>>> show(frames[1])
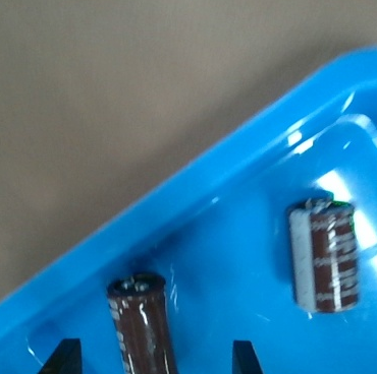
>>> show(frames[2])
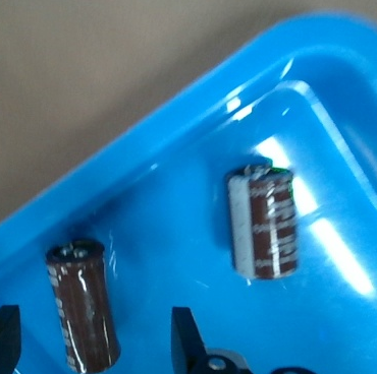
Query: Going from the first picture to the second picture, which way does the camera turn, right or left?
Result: right
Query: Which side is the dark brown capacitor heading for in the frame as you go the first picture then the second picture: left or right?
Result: left
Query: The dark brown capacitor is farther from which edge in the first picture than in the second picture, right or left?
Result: left
